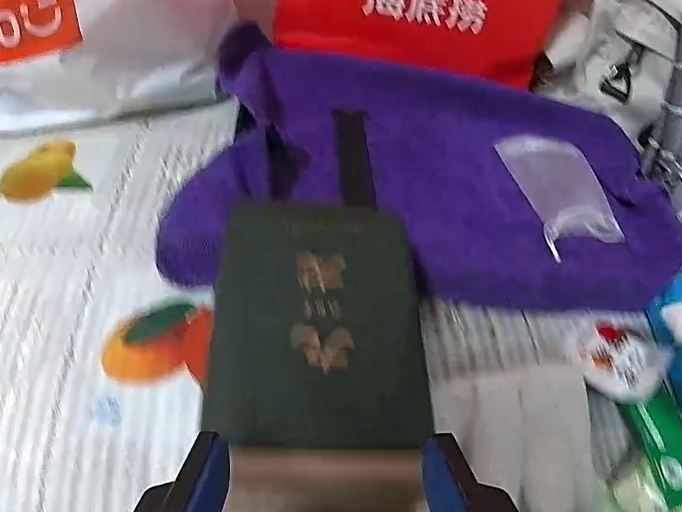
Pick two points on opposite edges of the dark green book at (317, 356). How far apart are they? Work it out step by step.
Real size: about 7.5 cm
Edges: (209, 351), (424, 362)
Size in pixels = sqrt((424 - 209)^2 + (362 - 351)^2) = 215 px
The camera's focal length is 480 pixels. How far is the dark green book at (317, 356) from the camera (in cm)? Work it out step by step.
Depth = focal length * real size / size in pixels = 480 * 7.5 / 215 = 16.7 cm
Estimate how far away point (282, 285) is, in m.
0.17
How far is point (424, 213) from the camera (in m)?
0.29
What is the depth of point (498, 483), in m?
0.18
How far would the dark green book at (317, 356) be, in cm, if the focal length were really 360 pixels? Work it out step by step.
Depth = focal length * real size / size in pixels = 360 * 7.5 / 215 = 12.6 cm
